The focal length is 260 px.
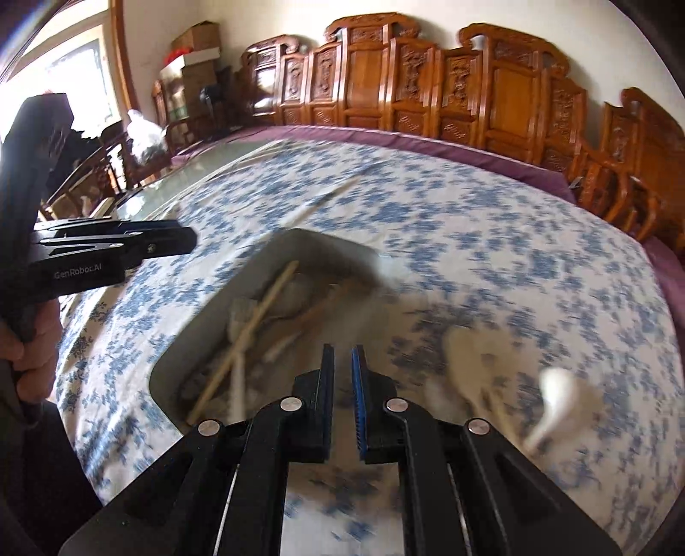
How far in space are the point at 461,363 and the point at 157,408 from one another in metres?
0.278

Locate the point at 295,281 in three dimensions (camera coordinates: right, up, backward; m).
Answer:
(-0.048, 0.008, -0.276)

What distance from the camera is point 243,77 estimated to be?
128.6 cm

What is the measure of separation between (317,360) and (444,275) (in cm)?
16.4

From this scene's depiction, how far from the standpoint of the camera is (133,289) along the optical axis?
300mm

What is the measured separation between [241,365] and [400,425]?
169 millimetres

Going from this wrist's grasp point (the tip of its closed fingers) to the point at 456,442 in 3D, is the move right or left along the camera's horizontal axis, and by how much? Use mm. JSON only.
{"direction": "right", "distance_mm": 34}

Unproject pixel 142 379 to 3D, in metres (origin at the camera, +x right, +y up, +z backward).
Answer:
(-0.209, -0.095, -0.207)

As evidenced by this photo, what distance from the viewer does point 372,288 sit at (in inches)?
10.20

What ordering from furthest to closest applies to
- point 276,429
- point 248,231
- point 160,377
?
point 248,231 > point 160,377 > point 276,429

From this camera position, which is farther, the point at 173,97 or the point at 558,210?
the point at 173,97

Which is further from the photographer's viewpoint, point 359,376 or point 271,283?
point 271,283

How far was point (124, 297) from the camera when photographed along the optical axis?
0.956ft

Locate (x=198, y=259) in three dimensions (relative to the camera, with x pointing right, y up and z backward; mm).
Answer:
(-199, 40, -328)

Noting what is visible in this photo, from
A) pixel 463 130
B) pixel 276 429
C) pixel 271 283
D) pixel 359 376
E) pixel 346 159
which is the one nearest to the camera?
pixel 276 429

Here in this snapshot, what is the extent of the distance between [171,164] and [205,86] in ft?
2.120

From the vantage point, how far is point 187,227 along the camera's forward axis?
154 mm

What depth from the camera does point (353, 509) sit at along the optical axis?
134mm

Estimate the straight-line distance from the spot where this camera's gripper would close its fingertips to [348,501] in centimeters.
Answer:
11.1

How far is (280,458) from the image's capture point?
5.7cm

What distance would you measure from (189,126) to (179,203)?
1363mm

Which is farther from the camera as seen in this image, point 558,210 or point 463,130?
point 463,130

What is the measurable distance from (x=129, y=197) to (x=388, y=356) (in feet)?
2.908

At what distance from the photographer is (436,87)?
0.858 meters

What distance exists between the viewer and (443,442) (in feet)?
0.219

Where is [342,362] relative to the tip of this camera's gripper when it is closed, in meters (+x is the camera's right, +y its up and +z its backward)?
(0.000, -0.025, -0.086)

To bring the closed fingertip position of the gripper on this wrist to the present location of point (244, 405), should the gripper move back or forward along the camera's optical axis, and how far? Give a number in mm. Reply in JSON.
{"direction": "forward", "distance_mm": 53}
